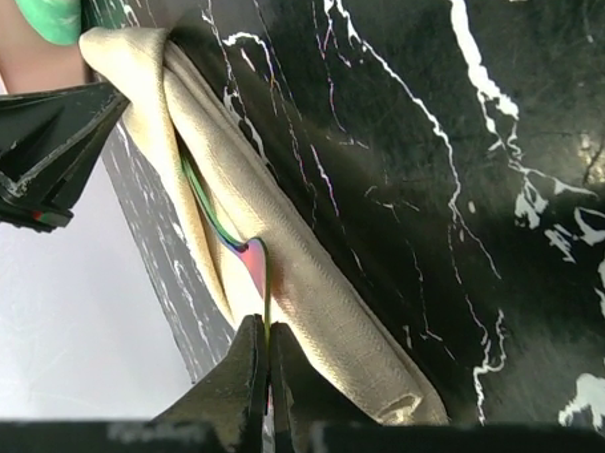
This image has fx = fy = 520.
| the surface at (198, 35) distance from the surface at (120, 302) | 23.2 in. |
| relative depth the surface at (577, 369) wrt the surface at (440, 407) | -1.9 in. |
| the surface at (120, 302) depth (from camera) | 29.2 in. |
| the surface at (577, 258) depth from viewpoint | 3.9 in. |
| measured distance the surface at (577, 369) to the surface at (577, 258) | 1.0 in. |
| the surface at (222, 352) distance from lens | 17.2 in. |
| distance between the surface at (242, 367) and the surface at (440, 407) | 3.2 in. |
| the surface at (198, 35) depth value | 9.1 in. |
